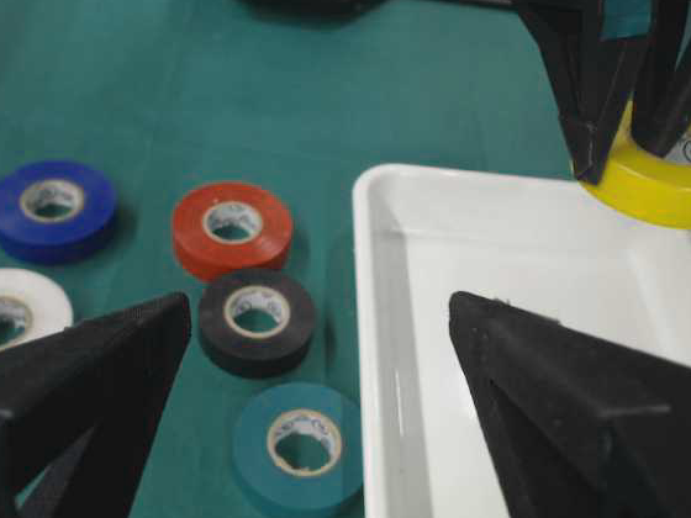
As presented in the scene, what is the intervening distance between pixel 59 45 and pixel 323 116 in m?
0.20

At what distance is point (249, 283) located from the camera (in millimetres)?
445

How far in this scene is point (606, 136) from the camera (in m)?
0.32

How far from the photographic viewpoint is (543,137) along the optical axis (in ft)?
1.97

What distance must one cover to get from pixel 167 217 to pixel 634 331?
0.29m

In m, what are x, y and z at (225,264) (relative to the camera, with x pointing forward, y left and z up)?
(0.452, 0.068, -0.003)

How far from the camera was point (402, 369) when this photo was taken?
17.34 inches

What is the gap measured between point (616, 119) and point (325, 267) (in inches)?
8.44

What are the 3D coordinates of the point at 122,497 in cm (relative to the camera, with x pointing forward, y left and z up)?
(12.2, 3.4, -3.7)

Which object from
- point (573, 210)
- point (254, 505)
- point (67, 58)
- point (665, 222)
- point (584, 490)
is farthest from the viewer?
point (67, 58)

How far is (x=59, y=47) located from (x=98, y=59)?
0.03 metres

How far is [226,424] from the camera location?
400 mm

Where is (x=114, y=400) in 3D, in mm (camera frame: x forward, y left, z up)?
(116, 34, -21)

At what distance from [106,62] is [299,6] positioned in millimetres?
174

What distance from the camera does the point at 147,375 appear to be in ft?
0.43

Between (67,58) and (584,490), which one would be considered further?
(67,58)

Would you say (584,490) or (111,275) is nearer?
(584,490)

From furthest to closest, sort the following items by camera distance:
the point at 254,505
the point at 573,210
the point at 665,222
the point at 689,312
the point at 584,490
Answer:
the point at 573,210
the point at 689,312
the point at 254,505
the point at 665,222
the point at 584,490

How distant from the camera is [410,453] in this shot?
40.6cm

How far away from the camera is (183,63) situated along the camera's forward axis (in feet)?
1.95

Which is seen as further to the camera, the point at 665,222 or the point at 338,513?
the point at 338,513

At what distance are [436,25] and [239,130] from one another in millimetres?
227

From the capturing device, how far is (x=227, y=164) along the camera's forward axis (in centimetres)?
52.9
